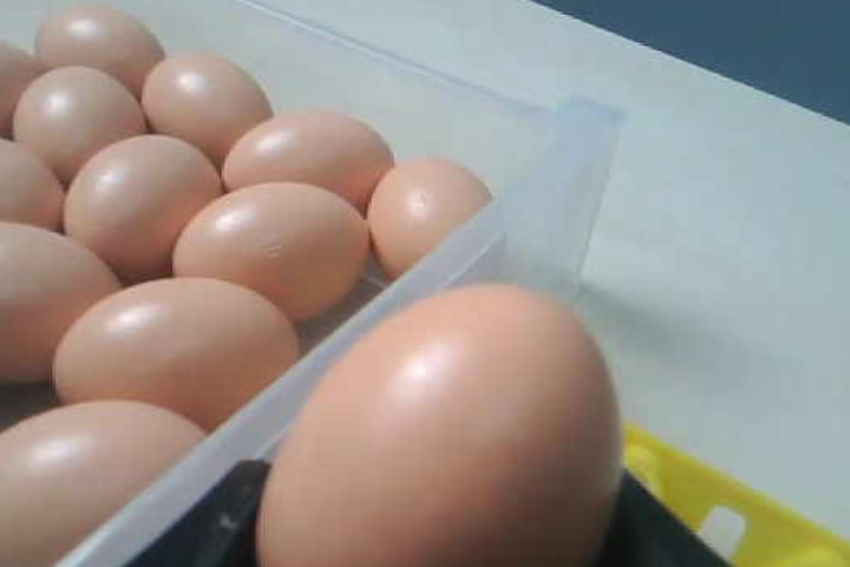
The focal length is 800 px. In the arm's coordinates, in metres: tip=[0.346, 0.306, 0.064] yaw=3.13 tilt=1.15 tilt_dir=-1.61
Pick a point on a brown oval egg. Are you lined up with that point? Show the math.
Brown oval egg: at (0, 287)
Going straight down, the gripper lands at: (432, 518)
Offset right in the picture ≈ -0.106 m
Offset up in the picture ≈ 0.087 m
Picture right, in the arm's axes = (cos(yaw), sin(yaw)) = (cos(3.13), sin(3.13)) = (-1.000, 0.012)
Picture up, in the arm's axes = (-sin(yaw), cos(yaw)) = (-0.012, -1.000)
Move = offset right * picture right + offset up * picture up = -0.106 * (-1.000, 0.012) + 0.087 * (-0.012, -1.000) = (0.105, -0.088) m
Target = tip + move = (0.346, 0.306) + (0.105, -0.088) = (0.451, 0.218) m
Length of the move = sqrt(0.105^2 + (-0.088)^2) = 0.137 m
Lined up (within 0.02 m)? 0.137 >= 0.02, so no
